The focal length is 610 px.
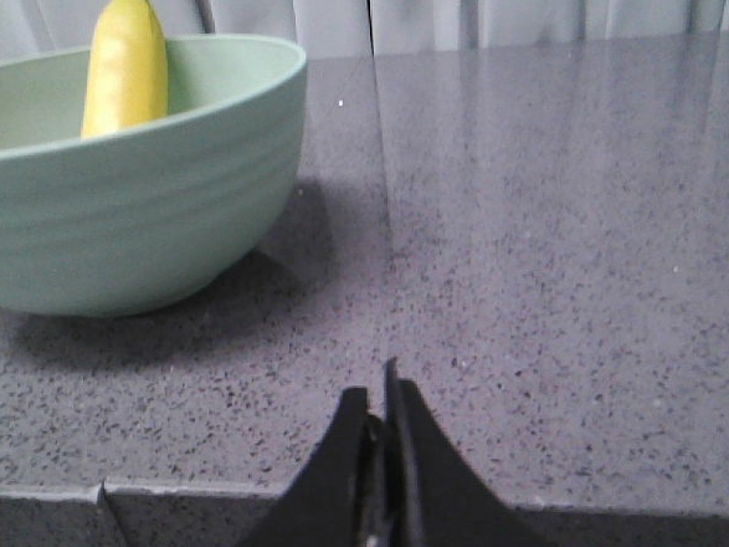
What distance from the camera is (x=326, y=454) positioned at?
0.288 ft

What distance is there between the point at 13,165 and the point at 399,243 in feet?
0.606

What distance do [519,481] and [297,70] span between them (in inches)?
6.97

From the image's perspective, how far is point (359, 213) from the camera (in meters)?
0.360

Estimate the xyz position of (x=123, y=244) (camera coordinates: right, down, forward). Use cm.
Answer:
(-8.6, -1.0, 22.0)

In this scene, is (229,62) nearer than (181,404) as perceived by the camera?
No

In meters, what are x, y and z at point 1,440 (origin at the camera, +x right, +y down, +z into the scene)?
(-0.130, 0.060, 0.223)

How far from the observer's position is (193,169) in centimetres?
21.6

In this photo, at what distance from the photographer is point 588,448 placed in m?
0.196

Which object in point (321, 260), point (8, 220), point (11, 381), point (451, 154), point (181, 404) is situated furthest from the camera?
point (451, 154)

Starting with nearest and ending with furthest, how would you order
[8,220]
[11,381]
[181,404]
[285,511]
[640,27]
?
[285,511] < [8,220] < [181,404] < [11,381] < [640,27]

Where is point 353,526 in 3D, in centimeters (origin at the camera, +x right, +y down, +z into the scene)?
(-0.1, 2.9, 7.1)

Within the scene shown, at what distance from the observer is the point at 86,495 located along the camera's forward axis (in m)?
0.199

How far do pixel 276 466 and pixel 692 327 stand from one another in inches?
6.61

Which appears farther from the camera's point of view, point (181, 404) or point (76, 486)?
point (181, 404)

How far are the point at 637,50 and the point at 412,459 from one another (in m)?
0.672

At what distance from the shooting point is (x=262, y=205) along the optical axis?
25.9 cm

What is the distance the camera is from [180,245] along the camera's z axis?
23.4 centimetres

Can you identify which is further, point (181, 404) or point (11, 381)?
point (11, 381)

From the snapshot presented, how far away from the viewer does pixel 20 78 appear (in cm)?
33.7

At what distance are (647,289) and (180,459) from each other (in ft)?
0.661

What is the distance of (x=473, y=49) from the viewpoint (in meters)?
0.720

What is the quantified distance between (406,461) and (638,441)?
140mm
